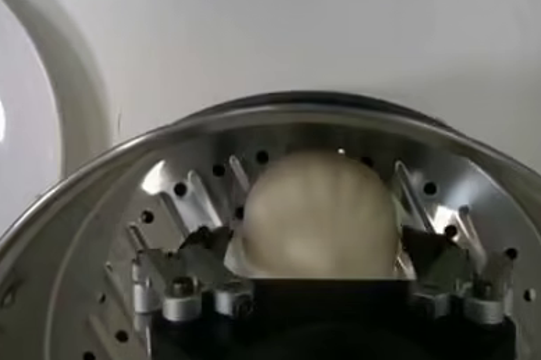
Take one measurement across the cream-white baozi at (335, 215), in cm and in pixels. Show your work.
Physical size: about 7.8 cm
Endpoints: (243, 212), (396, 217)
Size in the image = sqrt((396 - 243)^2 + (217 - 212)^2) = 153 px
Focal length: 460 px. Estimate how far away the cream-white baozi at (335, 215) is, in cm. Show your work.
Depth = focal length * physical size / size in the image = 460 * 7.8 / 153 = 23.5 cm
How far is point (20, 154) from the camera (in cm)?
37.6
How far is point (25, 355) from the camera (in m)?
0.229
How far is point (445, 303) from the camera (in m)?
0.154
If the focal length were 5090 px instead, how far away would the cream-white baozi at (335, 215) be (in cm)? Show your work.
Depth = focal length * physical size / size in the image = 5090 * 7.8 / 153 = 259.5 cm
